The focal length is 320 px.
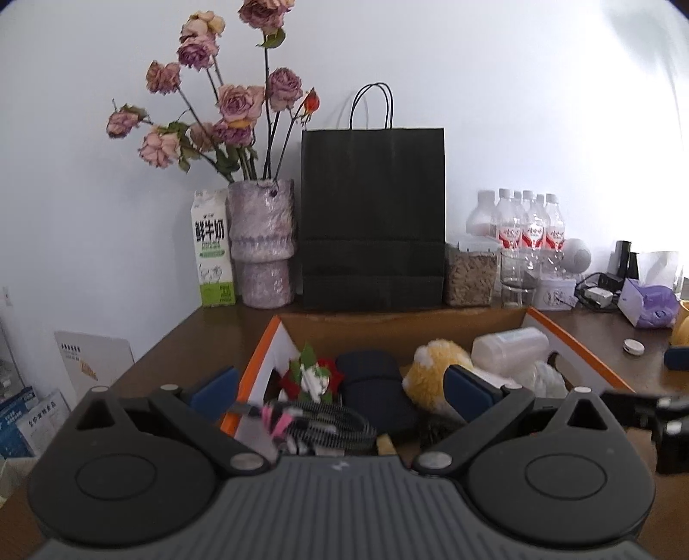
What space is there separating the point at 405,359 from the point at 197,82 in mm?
725

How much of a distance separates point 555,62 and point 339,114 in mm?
562

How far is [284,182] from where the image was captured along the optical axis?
0.555m

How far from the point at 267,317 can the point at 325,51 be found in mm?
566

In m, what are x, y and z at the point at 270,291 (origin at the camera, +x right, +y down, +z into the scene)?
(-0.136, 0.007, 0.609)

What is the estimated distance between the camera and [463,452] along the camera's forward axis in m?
0.061

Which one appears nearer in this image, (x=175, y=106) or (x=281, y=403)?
(x=281, y=403)

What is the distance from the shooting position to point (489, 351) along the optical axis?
0.978 ft

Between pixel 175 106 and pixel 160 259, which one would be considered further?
pixel 160 259

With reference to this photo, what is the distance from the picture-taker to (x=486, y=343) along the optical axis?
0.305m

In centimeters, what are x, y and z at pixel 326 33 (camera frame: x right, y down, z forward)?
(-3.3, -55.1, 53.3)

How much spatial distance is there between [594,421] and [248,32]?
0.827 meters

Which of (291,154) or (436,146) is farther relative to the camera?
(291,154)

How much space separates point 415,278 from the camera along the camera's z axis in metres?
0.570

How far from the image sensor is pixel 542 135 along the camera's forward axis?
0.566 m

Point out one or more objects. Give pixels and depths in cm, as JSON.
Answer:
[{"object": "brown table", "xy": [190, 345], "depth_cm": 46.4}, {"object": "cardboard box", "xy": [405, 325], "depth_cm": 38.5}]

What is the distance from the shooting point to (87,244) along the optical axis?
72.1 centimetres

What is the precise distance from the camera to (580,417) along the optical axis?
71mm
